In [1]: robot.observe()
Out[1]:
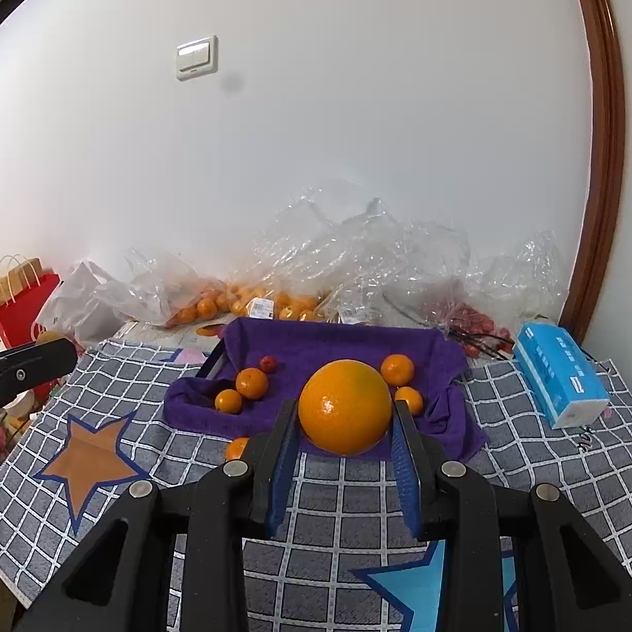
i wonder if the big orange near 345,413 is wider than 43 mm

no

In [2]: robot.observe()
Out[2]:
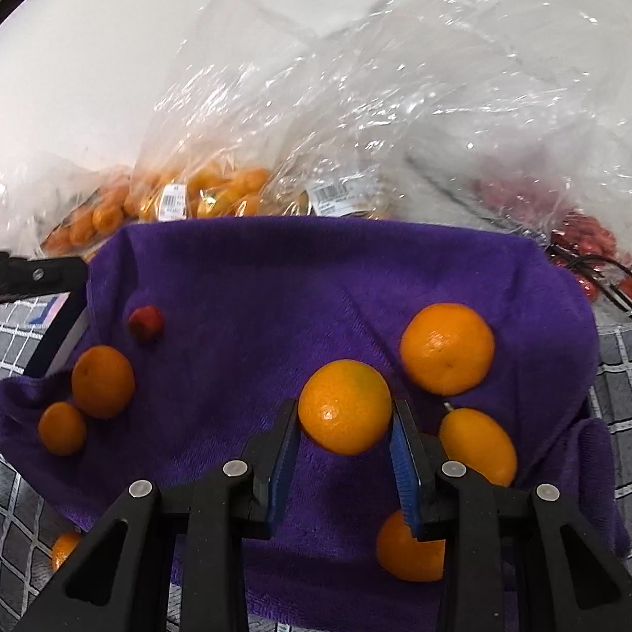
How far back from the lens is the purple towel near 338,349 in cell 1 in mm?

Its depth is about 478 mm.

